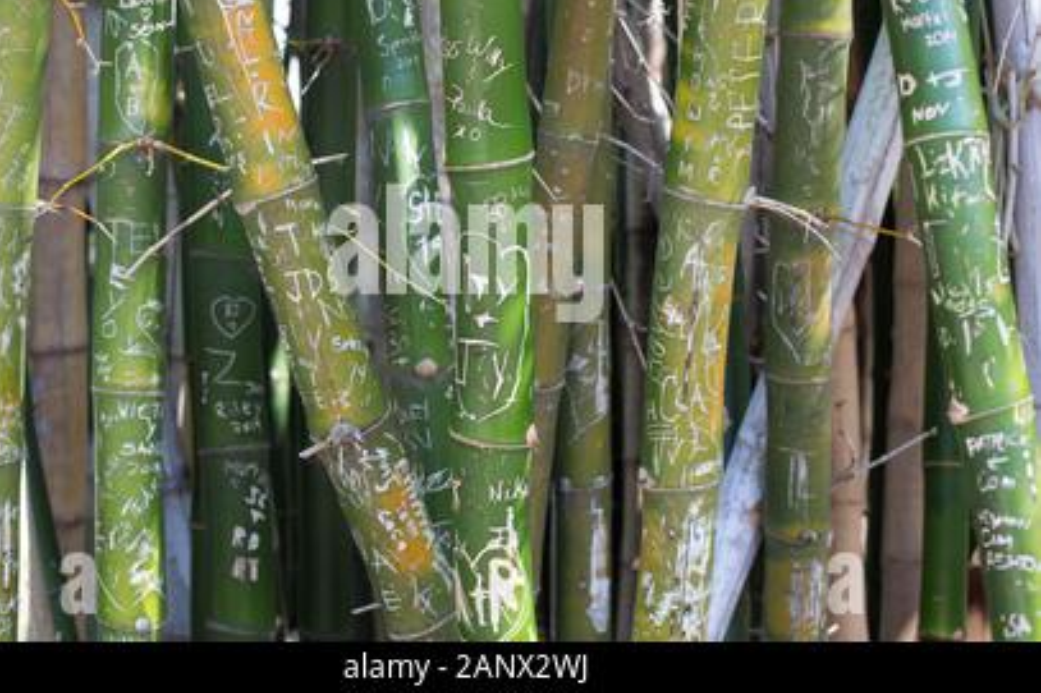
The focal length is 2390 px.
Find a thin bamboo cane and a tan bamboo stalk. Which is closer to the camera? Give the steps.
Thin bamboo cane: at (226, 400), depth ≈ 294.9 cm
Tan bamboo stalk: at (904, 433), depth ≈ 341.4 cm
Compare the depths: 294.9 < 341.4
Answer: thin bamboo cane
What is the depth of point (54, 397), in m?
3.085
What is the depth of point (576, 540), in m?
2.948
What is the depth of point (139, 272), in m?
2.654
